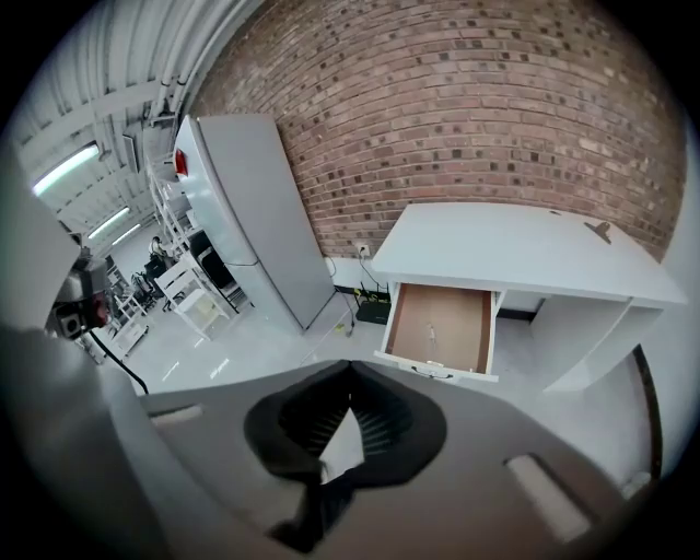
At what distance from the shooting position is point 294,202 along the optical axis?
41.77 inches

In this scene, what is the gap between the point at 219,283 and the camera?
1594 millimetres

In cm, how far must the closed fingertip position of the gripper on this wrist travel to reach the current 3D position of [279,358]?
129.4

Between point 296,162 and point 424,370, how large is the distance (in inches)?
53.11

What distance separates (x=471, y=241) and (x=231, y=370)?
5.849 feet

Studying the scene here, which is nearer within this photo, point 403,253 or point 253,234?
point 403,253

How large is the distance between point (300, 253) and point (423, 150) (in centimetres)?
99.3

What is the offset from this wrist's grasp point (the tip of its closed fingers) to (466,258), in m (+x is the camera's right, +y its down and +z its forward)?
(0.297, -0.103, 0.254)

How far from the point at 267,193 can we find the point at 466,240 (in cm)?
103.4

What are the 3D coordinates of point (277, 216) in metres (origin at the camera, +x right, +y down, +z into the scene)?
(-0.463, -0.397, 0.952)

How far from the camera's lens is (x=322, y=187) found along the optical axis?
1042 mm

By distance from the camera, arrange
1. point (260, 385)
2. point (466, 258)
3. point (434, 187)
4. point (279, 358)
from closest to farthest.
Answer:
point (260, 385)
point (466, 258)
point (434, 187)
point (279, 358)

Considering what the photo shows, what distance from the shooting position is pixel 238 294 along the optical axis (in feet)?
6.00

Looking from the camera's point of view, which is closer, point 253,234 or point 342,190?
point 253,234

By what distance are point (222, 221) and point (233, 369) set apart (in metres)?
1.19

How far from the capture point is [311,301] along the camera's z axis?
1.31 meters

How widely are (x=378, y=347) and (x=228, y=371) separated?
1289 millimetres

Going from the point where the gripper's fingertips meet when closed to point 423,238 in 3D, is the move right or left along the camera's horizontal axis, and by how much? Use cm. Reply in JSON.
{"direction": "right", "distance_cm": 23.5}

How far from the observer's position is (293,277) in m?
1.13

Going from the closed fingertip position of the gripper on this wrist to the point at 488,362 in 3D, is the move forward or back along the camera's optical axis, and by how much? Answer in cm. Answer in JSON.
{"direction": "forward", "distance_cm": 20.8}

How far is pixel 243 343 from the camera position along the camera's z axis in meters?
1.33

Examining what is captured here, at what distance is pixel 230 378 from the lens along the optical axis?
3.439ft

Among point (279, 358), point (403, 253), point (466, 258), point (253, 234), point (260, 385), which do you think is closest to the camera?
point (260, 385)

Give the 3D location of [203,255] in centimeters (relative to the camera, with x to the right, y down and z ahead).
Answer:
(-159.4, -25.5, 143.3)

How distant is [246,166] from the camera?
715 mm

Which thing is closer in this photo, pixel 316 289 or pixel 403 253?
pixel 403 253

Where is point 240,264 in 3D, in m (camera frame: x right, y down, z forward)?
(-0.713, -0.095, 0.944)
